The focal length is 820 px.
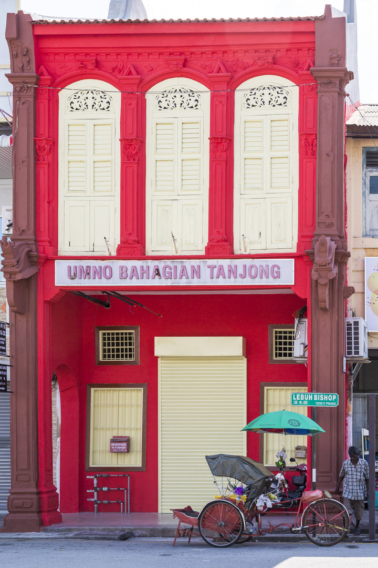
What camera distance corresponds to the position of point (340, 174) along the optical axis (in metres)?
16.3

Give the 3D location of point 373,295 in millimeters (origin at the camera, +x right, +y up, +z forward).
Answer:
(4134, -253, 18359)

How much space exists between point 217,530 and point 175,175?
7185 mm

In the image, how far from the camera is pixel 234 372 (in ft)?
60.4

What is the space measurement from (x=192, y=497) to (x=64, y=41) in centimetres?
1017

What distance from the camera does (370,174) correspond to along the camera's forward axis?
18.9 meters

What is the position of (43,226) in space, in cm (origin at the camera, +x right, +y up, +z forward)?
(-300, 117, 1686)

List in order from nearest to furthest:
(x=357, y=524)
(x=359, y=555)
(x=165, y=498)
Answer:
(x=359, y=555)
(x=357, y=524)
(x=165, y=498)

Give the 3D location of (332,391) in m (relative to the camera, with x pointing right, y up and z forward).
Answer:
(2.73, -2.05, 15.65)

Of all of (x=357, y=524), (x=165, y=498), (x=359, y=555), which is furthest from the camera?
(x=165, y=498)

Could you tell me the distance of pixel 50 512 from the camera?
16.2 meters

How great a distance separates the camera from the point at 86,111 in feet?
56.4

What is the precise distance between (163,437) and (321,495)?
540 centimetres

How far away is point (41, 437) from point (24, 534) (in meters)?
1.85

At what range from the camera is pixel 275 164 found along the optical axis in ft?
54.9

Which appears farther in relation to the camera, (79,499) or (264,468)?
(79,499)

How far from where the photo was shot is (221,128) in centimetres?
1659

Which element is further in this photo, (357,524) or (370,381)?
(370,381)

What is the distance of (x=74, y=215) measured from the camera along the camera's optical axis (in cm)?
1705

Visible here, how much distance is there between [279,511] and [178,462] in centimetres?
246

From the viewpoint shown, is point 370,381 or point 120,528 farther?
point 370,381

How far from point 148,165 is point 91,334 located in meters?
4.43

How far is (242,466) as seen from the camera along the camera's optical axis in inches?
548
